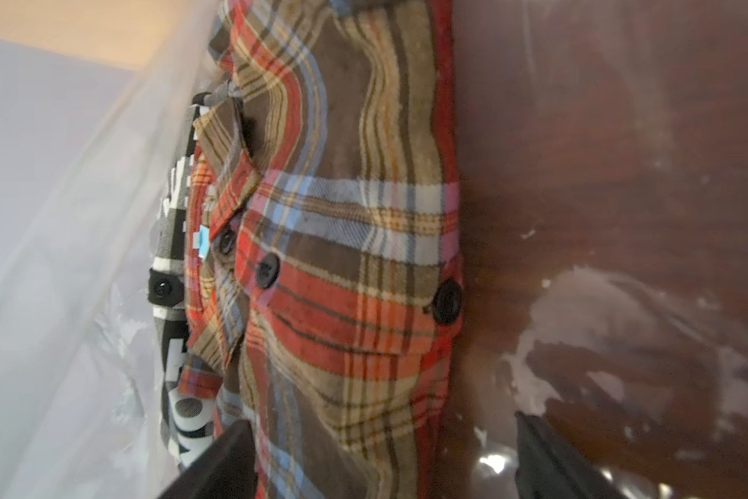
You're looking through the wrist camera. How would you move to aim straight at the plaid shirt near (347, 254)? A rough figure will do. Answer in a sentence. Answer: Slide 0 inches left and 2 inches up.
